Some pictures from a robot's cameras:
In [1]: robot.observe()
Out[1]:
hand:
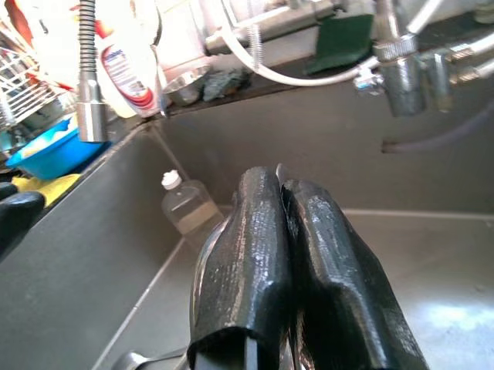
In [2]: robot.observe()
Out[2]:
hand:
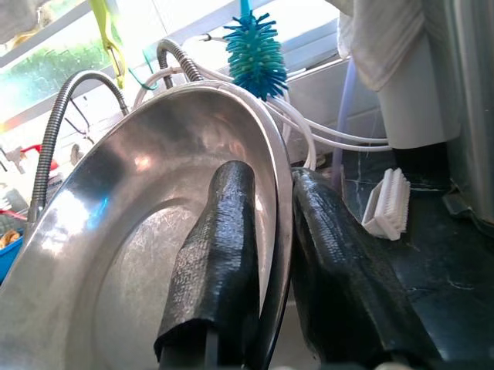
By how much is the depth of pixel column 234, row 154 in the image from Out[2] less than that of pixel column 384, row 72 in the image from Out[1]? 1.9 inches
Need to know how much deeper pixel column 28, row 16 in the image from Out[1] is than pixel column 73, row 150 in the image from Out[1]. 3.8 inches
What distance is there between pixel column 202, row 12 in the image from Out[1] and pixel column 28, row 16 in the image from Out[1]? 15.8 inches
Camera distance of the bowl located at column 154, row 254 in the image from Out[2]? 6.9 inches
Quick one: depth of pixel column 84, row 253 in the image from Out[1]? 18.0 inches
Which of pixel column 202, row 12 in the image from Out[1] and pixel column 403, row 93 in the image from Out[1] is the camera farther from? Pixel column 202, row 12 in the image from Out[1]
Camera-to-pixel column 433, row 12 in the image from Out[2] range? 8.2 inches
